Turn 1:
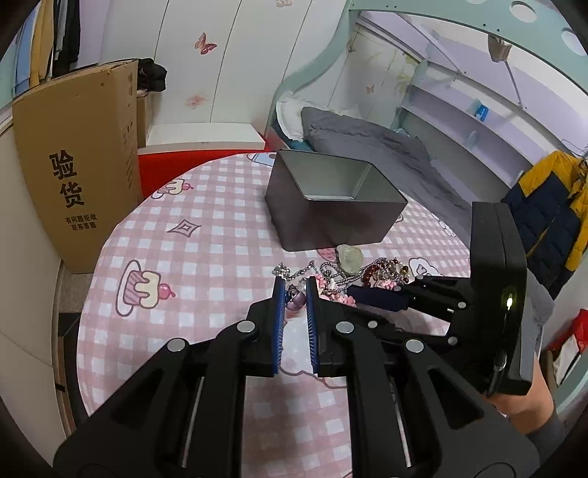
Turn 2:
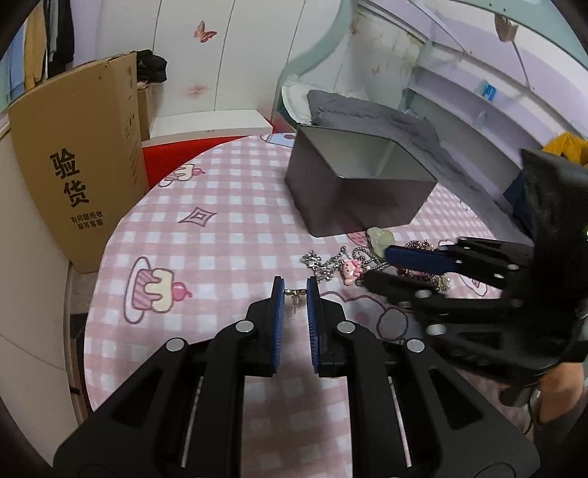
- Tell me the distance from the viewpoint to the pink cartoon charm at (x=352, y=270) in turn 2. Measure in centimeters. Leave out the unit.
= 18.0
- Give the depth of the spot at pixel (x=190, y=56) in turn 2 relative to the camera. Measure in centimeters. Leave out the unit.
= 86.3
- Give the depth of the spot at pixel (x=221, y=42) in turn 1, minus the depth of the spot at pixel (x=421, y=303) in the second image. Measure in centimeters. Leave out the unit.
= 78.2
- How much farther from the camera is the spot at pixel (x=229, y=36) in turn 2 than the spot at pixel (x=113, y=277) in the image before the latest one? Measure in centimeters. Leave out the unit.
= 72.0
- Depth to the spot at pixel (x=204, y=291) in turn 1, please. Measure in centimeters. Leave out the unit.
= 17.1
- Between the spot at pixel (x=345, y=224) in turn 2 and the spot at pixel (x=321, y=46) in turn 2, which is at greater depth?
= spot at pixel (x=321, y=46) in turn 2
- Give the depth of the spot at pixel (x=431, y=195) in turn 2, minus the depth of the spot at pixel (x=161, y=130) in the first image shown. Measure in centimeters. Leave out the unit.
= -67.5
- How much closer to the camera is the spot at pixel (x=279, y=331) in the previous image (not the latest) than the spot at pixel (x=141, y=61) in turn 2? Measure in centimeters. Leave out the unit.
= 49.8
